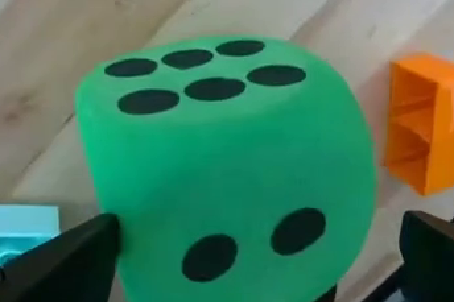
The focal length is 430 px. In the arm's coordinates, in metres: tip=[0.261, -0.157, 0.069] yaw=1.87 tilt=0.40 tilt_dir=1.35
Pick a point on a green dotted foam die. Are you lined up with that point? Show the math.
Green dotted foam die: at (225, 131)
Where the gripper would land: (257, 219)
Gap right in the picture ≈ -0.006 m
Gap up in the picture ≈ 0.024 m
Picture right, in the arm's axes = (cos(yaw), sin(yaw)) = (cos(1.87), sin(1.87)) = (-0.295, 0.956)
Picture up, in the arm's axes = (-sin(yaw), cos(yaw)) = (-0.956, -0.295)
Move = gap right * picture right + gap up * picture up = -0.006 * (-0.295, 0.956) + 0.024 * (-0.956, -0.295) = (-0.021, -0.013) m
Goal = tip + move = (0.261, -0.157) + (-0.021, -0.013) = (0.240, -0.170) m
Length of the move = sqrt((-0.021)^2 + (-0.013)^2) = 0.025 m
Lined up (within 0.02 m)? 0.025 >= 0.02, so no
